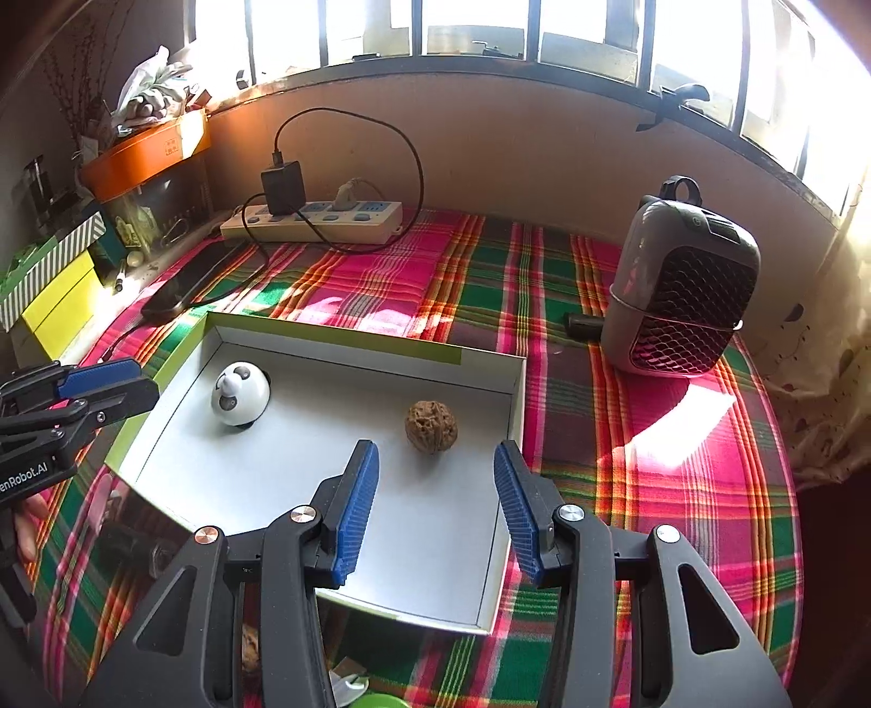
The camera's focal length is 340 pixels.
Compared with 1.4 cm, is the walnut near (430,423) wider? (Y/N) Y
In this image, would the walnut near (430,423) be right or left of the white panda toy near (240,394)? right
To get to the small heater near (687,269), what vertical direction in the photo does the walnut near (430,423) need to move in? up
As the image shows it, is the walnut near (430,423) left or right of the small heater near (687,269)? left
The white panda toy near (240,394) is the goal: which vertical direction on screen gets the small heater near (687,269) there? down
